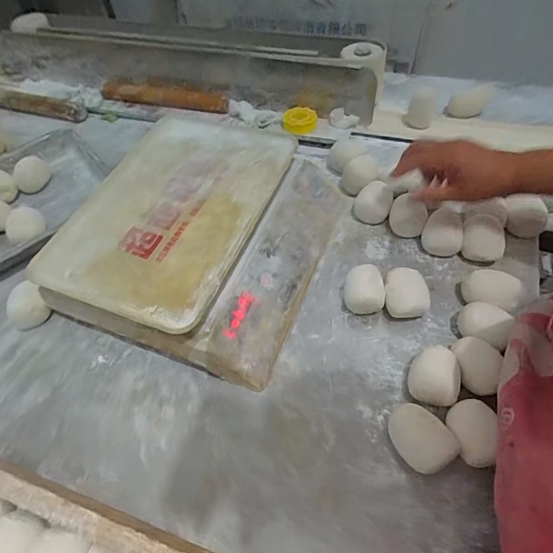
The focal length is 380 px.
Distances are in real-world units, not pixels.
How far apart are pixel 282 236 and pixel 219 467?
0.286 m

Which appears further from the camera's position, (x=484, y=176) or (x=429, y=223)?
(x=429, y=223)

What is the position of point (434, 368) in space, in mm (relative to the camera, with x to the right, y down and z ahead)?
(173, 100, 412)

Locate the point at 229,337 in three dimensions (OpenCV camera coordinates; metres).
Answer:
(-0.053, 0.068, 0.425)

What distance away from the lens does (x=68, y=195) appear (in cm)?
67.2

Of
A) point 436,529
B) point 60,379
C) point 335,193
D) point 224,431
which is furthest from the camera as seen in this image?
point 335,193

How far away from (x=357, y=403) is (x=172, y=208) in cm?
33.3

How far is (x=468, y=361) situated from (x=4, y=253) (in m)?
0.661

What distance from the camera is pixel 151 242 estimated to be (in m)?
0.465

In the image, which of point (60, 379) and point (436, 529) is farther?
point (60, 379)

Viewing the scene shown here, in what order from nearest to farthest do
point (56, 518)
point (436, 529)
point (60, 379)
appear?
point (56, 518), point (436, 529), point (60, 379)

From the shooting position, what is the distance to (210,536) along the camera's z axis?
366 millimetres

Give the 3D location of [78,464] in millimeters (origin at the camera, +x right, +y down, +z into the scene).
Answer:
(-217, 206, 414)

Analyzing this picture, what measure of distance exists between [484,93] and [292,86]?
36.9 cm

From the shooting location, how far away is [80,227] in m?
0.533

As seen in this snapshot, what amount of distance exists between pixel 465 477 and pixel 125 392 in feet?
1.273

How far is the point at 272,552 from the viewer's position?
36.0 centimetres

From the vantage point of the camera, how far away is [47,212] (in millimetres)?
649

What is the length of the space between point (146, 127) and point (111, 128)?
77mm

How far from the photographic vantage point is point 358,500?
0.381 m

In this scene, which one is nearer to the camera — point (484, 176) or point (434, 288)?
point (484, 176)

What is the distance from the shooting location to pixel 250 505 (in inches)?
15.04

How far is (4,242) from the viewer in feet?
1.946
